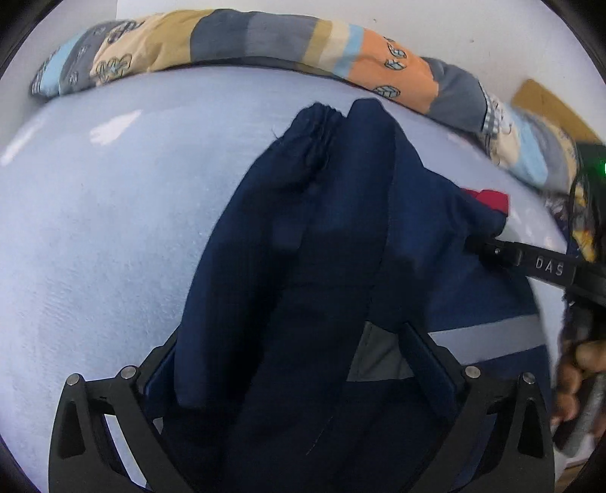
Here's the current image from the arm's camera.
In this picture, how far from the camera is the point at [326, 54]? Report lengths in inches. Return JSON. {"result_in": 12.1}
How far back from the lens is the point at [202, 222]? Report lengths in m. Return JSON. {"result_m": 0.142}
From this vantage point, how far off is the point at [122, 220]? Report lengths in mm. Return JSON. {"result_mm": 129}
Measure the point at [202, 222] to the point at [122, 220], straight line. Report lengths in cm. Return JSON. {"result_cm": 6.4}
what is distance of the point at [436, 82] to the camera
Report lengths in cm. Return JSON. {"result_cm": 31.6}
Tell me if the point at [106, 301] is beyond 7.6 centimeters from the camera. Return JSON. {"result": true}
